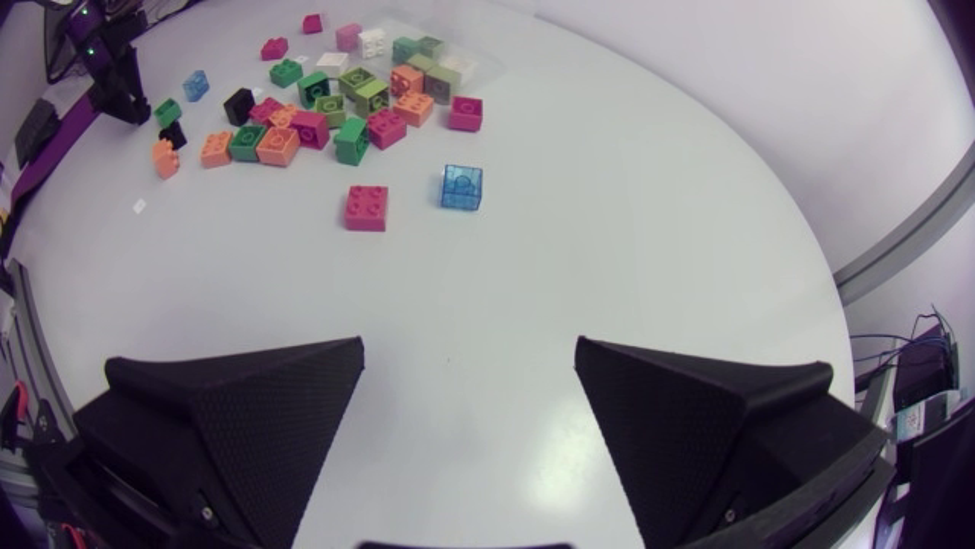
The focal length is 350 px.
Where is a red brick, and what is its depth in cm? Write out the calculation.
Pixel: (366, 206)
Opposite edges: (365, 186), (365, 231)
Apparent size = 231 − 186 = 45 px
True size ≈ 3.6 cm
Depth = focal length × true size ÷ apparent size = 350 × 3.6 ÷ 45 = 28.0 cm
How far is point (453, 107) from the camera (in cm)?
32.7
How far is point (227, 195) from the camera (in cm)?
26.2
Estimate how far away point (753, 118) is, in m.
0.474
